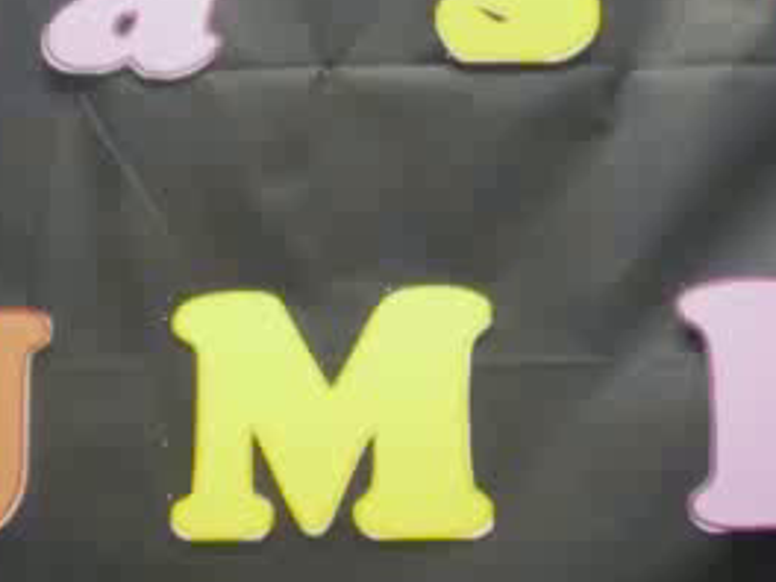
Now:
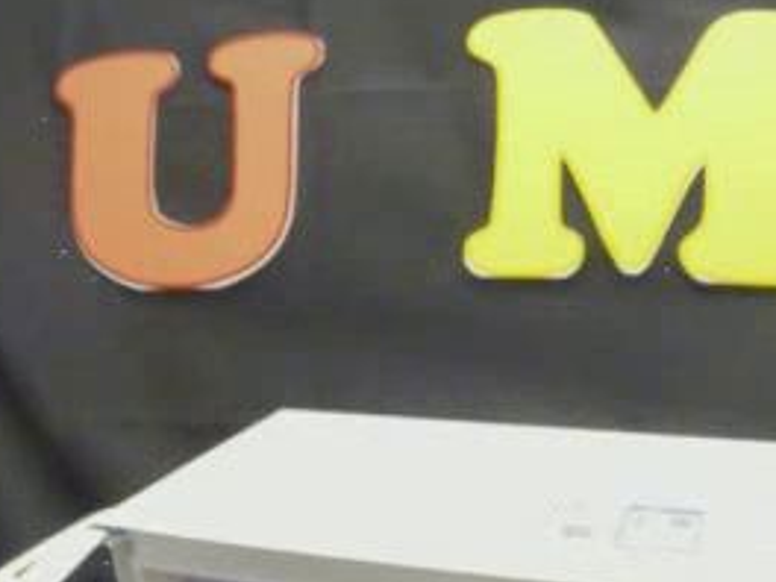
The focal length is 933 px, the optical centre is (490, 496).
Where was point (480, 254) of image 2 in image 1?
[185, 520]
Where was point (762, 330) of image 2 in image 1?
[431, 575]
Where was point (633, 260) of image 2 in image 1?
[315, 522]
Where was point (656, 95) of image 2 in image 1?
[332, 372]
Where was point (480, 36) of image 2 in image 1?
[184, 318]
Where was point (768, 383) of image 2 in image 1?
out of view
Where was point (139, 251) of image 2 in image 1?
out of view
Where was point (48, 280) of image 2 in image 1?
out of view
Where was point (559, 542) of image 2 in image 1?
out of view
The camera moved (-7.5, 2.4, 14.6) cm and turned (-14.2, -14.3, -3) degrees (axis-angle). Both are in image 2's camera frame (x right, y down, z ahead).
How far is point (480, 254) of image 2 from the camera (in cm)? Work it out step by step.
Match in image 1: (185, 520)
Lens distortion: too large to triangulate
Depth by eye ~ 91.1 cm
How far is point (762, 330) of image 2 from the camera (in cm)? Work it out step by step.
Match in image 1: (431, 575)
Lens distortion: too large to triangulate
Depth by eye ~ 85.1 cm
